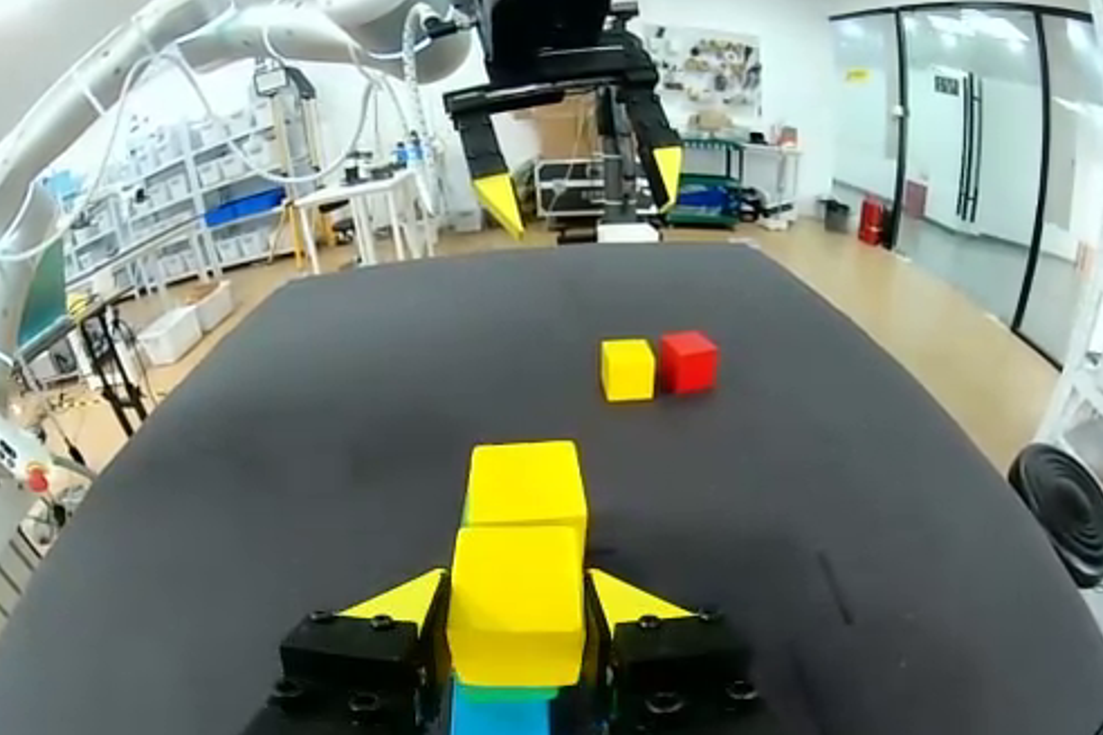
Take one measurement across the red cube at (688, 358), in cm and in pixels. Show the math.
True size ~ 4.0 cm
Edge pixels: (688, 333), (688, 392)
Size in the image = 392 - 333 = 59 px
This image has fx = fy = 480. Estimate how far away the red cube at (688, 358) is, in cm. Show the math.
Depth = focal length * true size / size in the image = 480 * 4.0 / 59 = 32.5 cm
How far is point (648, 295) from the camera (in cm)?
45.3
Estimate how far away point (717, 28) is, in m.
3.090
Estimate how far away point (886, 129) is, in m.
2.872
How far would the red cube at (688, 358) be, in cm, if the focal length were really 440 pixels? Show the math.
Depth = focal length * true size / size in the image = 440 * 4.0 / 59 = 29.8 cm
